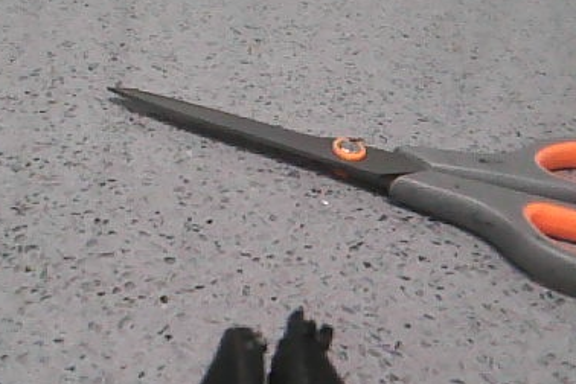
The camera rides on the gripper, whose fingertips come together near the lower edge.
- The scissors near (567, 232): how far in front of the fingers, along the direction the hand points? Answer in m. Roughly is fine.
- 0.11m.
- to reach the scissors near (567, 232) do the jaws go right?
- Yes.
